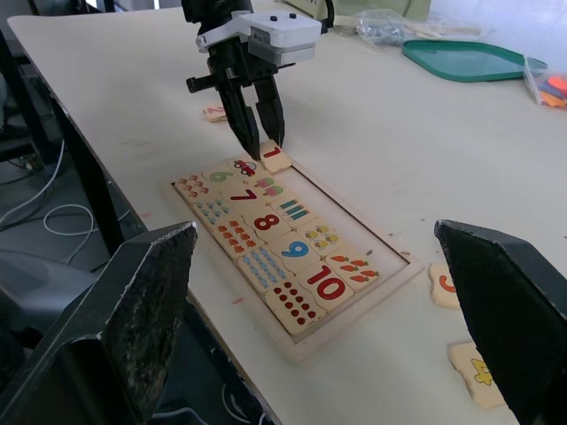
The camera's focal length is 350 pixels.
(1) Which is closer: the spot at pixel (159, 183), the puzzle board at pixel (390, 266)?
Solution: puzzle board at pixel (390, 266)
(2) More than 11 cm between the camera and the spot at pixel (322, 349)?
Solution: Yep
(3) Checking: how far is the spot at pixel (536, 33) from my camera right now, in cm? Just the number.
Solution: 69.9
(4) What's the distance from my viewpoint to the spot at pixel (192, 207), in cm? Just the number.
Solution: 28.7
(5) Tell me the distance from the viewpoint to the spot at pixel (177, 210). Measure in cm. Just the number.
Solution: 28.7
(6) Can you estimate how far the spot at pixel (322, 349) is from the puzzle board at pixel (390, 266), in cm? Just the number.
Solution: 8.7
